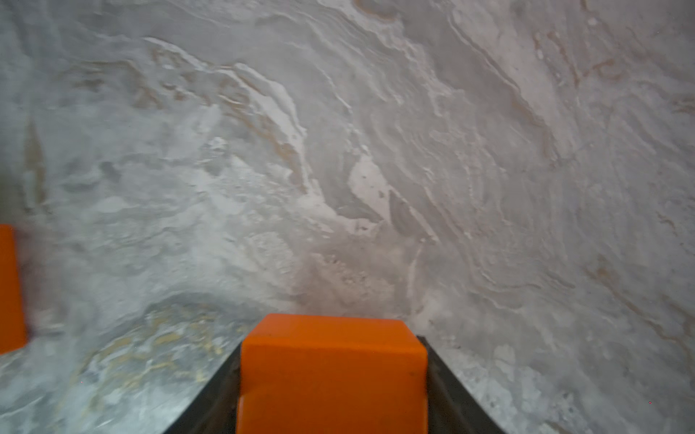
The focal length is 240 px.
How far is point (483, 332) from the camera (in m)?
0.129
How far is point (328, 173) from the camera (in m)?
0.137
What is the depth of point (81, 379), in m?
0.122
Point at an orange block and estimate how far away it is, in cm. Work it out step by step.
Pixel: (334, 374)
Edges: (240, 373), (425, 373)
Apparent span = 425 − 240 = 185 px
Physical span ≈ 5.8 cm
Distance = focal length × physical span ÷ apparent span = 240 × 5.8 ÷ 185 = 7.5 cm
